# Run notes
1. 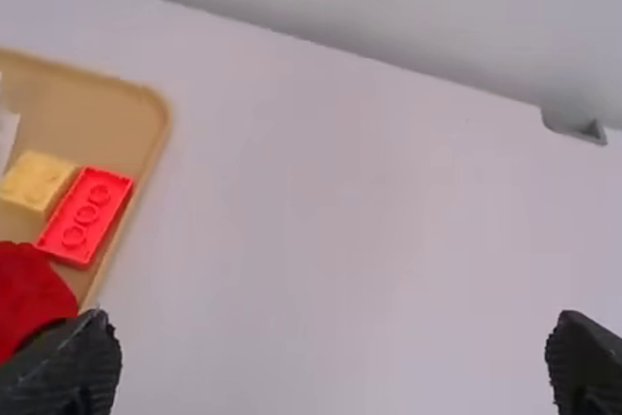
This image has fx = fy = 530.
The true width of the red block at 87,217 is 0.034 m.
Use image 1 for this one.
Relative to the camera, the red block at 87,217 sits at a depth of 0.316 m.
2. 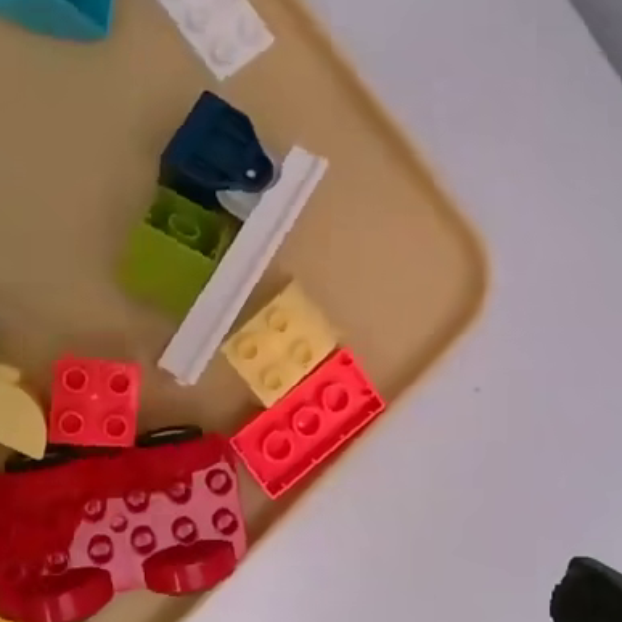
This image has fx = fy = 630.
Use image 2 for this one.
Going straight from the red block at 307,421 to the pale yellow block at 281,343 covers 0.036 m.
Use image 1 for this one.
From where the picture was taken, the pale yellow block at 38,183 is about 0.311 m away.
